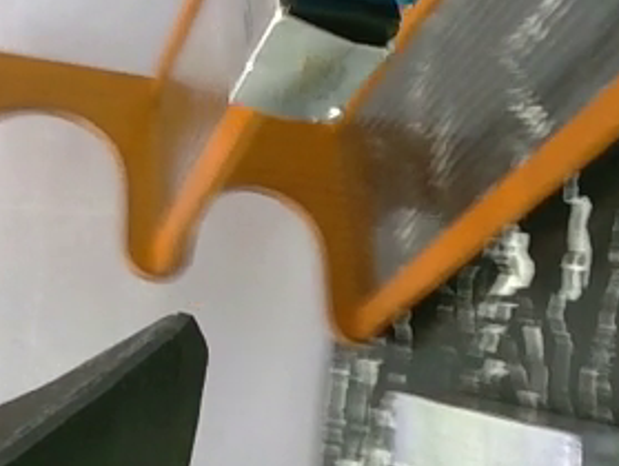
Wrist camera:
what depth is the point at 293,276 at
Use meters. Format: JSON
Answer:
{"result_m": 0.753}
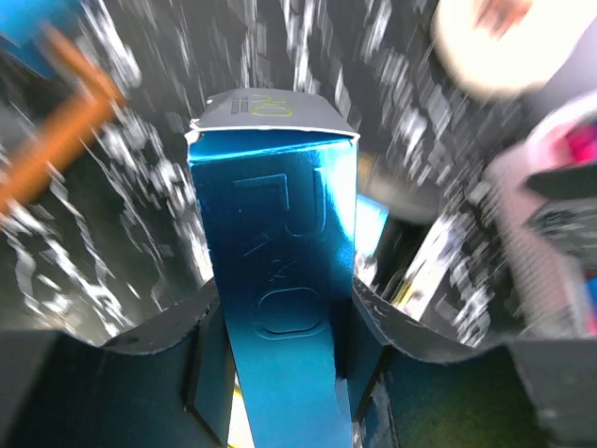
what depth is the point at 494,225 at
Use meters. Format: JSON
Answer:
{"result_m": 0.545}
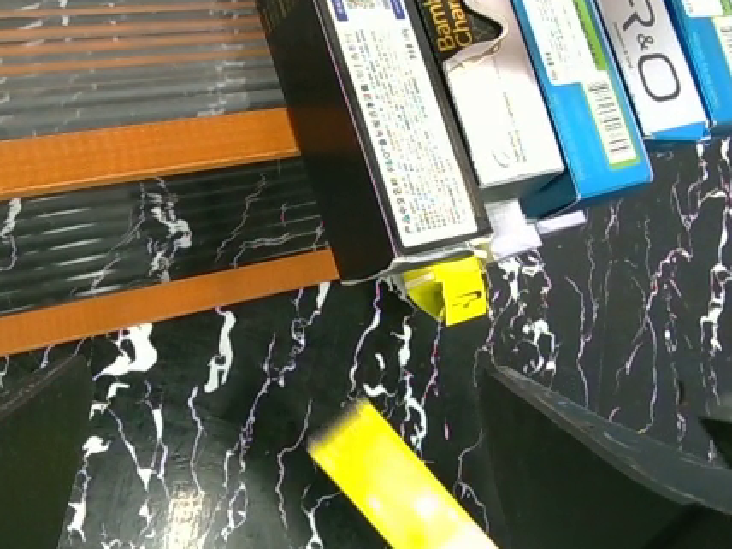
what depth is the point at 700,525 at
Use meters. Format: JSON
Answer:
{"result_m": 0.074}
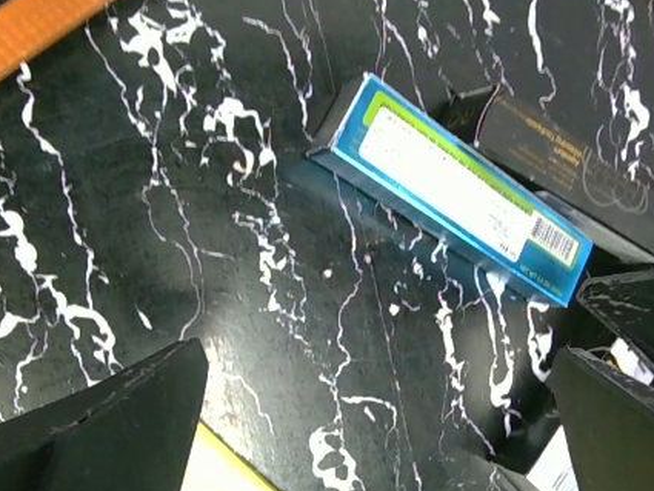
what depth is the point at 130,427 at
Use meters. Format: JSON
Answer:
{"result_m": 0.106}
